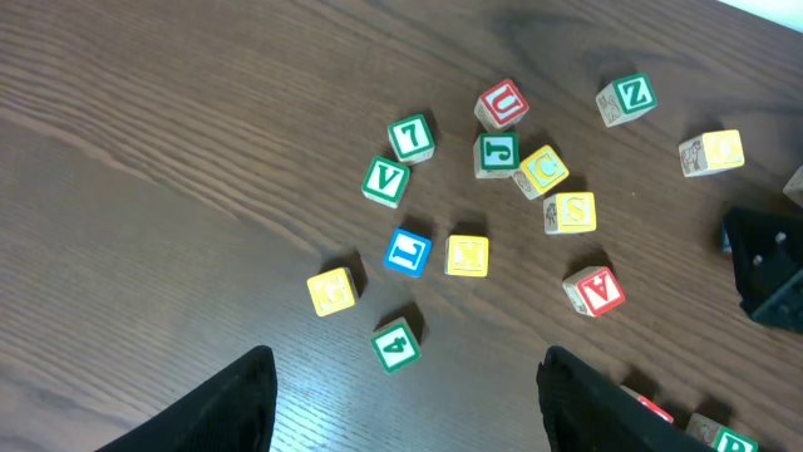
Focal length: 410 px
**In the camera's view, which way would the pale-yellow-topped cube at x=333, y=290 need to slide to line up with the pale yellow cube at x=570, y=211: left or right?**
right

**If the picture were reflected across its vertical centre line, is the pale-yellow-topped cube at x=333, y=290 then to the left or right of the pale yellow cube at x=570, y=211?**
right

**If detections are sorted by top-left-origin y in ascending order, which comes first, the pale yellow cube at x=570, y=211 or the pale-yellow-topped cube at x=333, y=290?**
the pale yellow cube

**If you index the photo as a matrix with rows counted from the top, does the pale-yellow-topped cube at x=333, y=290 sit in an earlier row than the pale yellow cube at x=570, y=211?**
no

